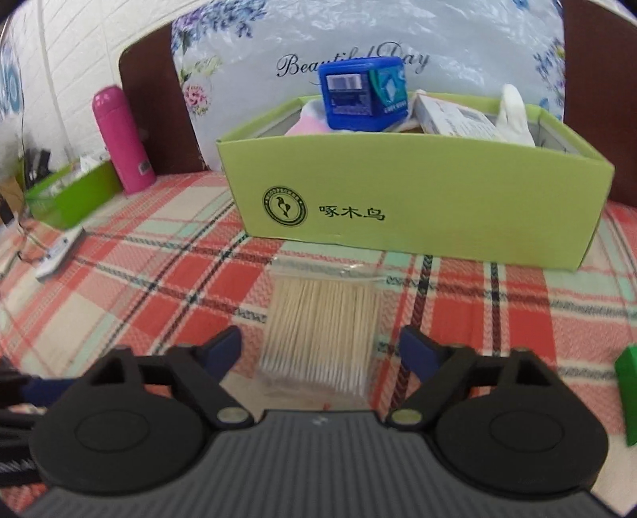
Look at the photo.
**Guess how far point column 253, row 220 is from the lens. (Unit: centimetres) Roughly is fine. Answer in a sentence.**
Point column 253, row 220 has a depth from the camera of 24 cm.

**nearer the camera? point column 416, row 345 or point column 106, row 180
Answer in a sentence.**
Between point column 106, row 180 and point column 416, row 345, the nearer to the camera turns out to be point column 416, row 345.

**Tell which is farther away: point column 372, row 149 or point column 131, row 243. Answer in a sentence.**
In terms of distance to the camera, between point column 372, row 149 and point column 131, row 243 the larger belongs to point column 131, row 243.

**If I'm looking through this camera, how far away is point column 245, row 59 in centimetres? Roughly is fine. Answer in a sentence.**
From where the picture was taken, point column 245, row 59 is about 30 cm away.

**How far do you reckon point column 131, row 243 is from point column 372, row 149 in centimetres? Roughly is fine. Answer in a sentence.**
The distance from point column 131, row 243 to point column 372, row 149 is 27 cm.

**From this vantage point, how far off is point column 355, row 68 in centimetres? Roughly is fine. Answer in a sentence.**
Looking through the camera, point column 355, row 68 is about 18 cm away.

